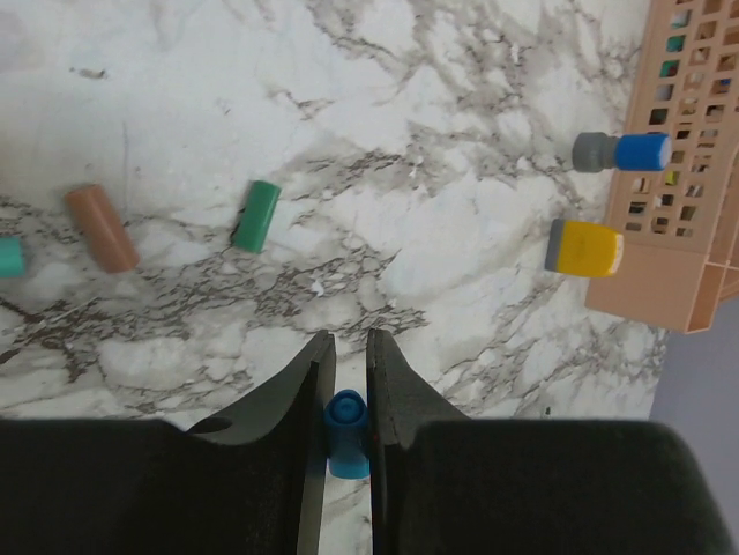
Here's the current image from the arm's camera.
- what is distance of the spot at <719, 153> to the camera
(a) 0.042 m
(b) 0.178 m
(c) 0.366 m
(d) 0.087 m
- c
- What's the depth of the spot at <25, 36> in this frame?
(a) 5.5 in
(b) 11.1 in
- a
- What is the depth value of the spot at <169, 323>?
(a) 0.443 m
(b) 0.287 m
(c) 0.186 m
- c
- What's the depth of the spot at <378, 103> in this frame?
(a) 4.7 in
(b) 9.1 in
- b
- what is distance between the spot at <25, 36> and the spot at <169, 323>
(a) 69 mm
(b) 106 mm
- b
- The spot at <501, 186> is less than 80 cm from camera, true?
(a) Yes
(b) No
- a
